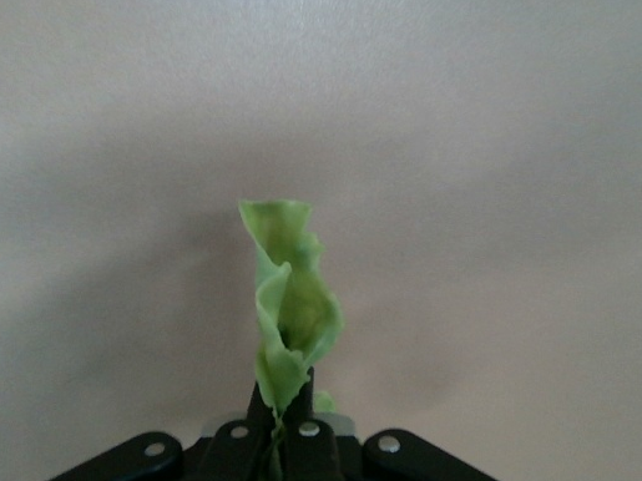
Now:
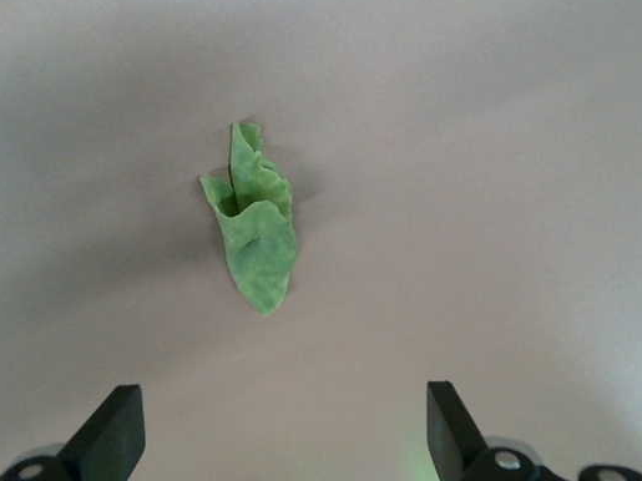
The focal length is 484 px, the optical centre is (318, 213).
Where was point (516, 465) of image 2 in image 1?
on the gripper
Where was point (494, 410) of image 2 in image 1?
out of view
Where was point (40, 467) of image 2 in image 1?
on the gripper
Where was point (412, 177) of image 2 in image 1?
[581, 255]
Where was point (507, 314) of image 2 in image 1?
out of view
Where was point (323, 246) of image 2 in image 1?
[447, 365]
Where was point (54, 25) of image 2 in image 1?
[56, 37]
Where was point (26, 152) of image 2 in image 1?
[8, 231]
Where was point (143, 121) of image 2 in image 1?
[183, 179]
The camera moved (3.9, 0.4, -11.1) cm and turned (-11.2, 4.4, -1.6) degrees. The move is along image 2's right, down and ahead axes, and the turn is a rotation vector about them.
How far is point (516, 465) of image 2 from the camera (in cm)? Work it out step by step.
Match in image 1: it moves with the camera, so can't triangulate
Depth ≈ 10.1 cm
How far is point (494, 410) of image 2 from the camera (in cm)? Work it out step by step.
Match in image 1: out of view, so can't triangulate
Depth ≈ 48.1 cm
